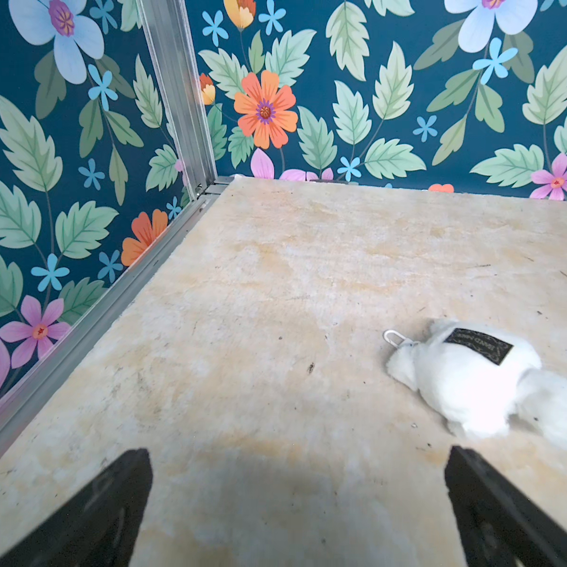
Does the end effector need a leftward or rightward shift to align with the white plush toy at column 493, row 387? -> right
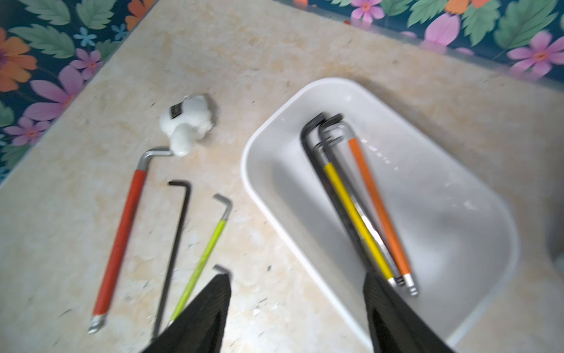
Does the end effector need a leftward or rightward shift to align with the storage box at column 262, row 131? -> left
